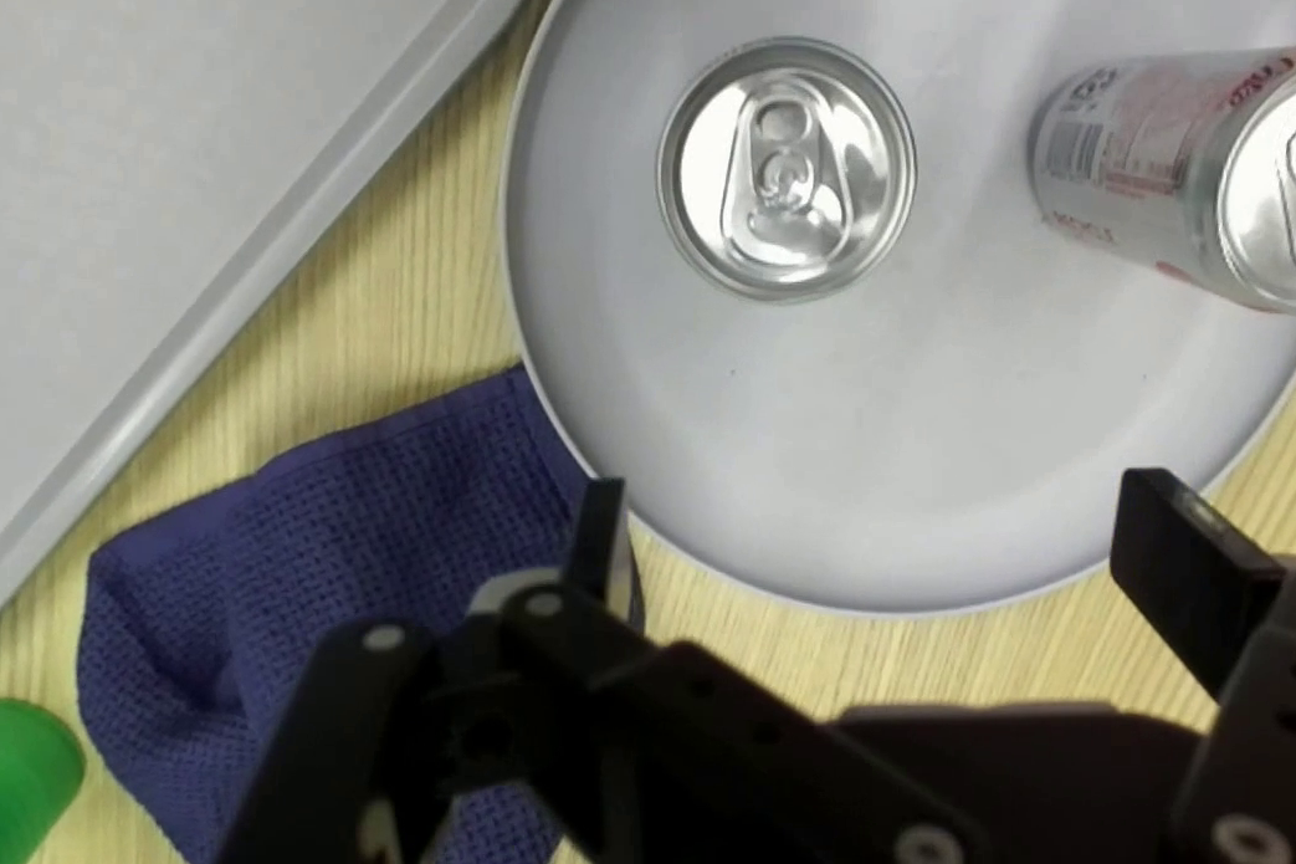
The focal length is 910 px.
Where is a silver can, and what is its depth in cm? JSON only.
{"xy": [1253, 177], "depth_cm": 18.9}
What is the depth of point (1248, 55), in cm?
20.4
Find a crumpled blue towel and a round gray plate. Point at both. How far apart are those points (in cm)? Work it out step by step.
Crumpled blue towel: at (344, 541), depth ≈ 29.0 cm
Round gray plate: at (894, 456), depth ≈ 32.4 cm
Offset in the image plane ≈ 18.5 cm
Depth offset = 32.4 - 29.0 = 3.4 cm
Distance = √(offset in the image plane² + depth offset²) = √(18.5² + 3.4²) = 18.8 cm
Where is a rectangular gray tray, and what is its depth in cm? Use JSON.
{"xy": [148, 158], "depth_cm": 29.6}
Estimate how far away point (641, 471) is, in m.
0.32
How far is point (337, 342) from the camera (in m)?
0.32
